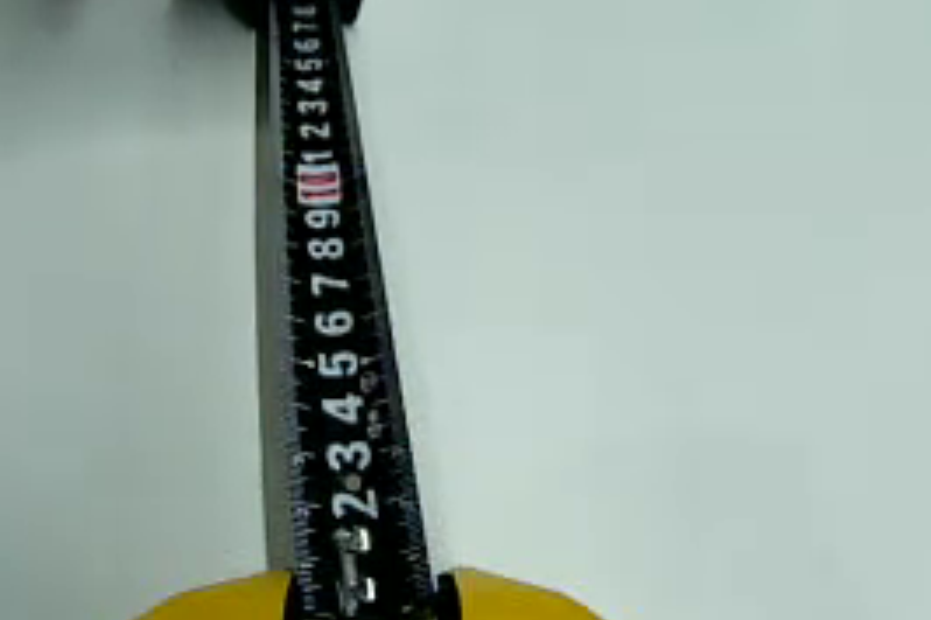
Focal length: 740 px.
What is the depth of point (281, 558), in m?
0.13
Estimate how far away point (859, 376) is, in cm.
16.8
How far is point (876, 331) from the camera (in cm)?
17.8
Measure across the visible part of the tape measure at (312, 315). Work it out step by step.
Real size ~ 2.4 cm
Edges: (268, 323), (382, 304)
Apparent size = sqrt((382 - 268)**2 + (323 - 304)**2) = 116 px
